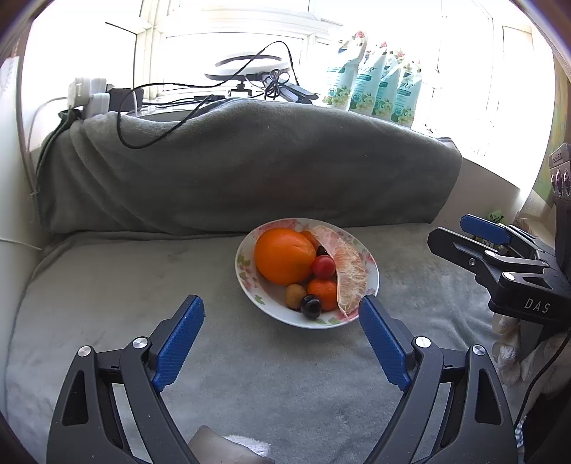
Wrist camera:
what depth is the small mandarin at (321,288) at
~22.4cm
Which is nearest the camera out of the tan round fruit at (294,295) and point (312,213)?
the tan round fruit at (294,295)
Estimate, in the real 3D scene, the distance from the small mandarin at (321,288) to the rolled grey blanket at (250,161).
~16.9cm
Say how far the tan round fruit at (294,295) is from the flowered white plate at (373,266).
~11.7cm
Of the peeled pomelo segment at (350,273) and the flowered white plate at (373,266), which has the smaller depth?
the peeled pomelo segment
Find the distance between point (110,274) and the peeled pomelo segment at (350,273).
~31.4cm
